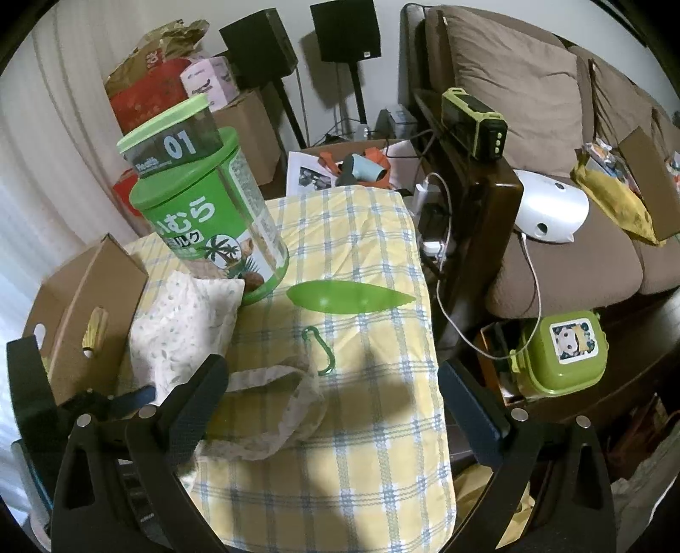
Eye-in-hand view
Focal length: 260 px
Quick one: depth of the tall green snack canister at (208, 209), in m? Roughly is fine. about 0.16 meters
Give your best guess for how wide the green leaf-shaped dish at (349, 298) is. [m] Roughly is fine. about 0.03 meters
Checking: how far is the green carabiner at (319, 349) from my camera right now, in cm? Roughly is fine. about 21 centimeters
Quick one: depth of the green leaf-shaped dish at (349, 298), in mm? about 228 millimeters
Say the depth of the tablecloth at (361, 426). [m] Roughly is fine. about 0.17 meters
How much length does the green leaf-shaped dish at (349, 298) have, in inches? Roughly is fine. about 5 inches
